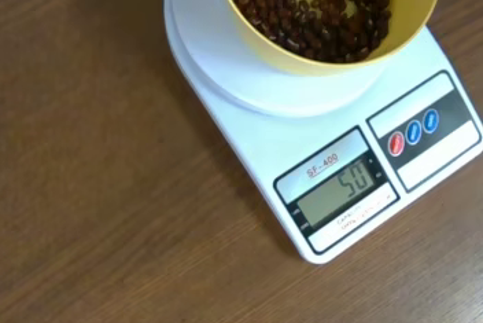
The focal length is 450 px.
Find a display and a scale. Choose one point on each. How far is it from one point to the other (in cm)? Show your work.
Display: pixel (345, 187), depth ~ 28.3 cm
Scale: pixel (351, 139), depth ~ 28.3 cm
Offset in the image plane ~ 3.1 cm
Depth offset = 28.3 - 28.3 = 0.0 cm
Distance = sqrt(offset in the image plane**2 + depth offset**2) = sqrt(3.1**2 + 0.0**2) = 3.1 cm
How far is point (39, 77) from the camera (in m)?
0.28
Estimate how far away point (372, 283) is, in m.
0.30
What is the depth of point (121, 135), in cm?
28.6
